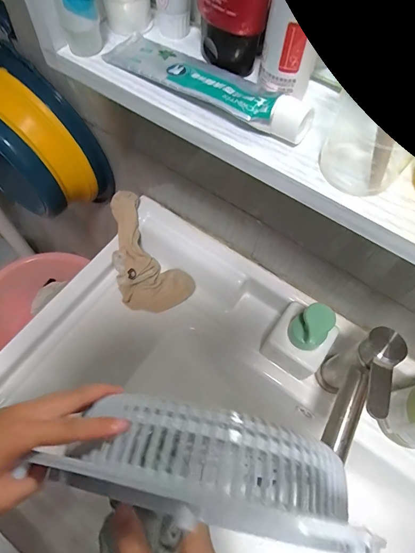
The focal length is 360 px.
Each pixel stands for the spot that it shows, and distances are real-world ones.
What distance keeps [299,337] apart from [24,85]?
52.2cm

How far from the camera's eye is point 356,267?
1.520 ft

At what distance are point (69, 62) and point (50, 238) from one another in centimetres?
135.4

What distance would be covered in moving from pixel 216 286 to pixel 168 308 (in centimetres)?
8.2

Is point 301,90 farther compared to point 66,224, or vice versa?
point 66,224

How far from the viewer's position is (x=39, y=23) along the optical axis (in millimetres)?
273

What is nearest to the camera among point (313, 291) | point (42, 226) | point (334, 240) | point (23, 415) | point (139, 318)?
point (23, 415)

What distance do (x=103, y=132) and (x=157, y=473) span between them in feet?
1.623

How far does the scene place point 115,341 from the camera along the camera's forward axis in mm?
554

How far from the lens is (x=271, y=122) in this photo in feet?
0.781

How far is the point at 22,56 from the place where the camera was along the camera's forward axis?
50.6 centimetres

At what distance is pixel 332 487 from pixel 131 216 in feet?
1.431

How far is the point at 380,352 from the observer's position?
1.257ft

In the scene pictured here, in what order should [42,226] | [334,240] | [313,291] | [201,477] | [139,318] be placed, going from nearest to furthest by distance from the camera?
[201,477] → [334,240] → [313,291] → [139,318] → [42,226]

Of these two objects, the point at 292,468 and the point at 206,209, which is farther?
the point at 206,209

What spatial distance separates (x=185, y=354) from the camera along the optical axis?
0.560 meters

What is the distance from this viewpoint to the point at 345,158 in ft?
0.809

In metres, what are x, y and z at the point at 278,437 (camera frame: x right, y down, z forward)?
(0.054, 0.123, 0.275)

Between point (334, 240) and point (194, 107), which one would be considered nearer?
point (194, 107)

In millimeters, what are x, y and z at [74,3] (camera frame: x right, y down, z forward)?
(-93, -192, 254)

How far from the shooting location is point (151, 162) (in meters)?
0.569

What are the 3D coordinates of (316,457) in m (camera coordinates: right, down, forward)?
(0.086, 0.142, 0.284)

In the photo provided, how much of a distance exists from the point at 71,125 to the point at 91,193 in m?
0.115
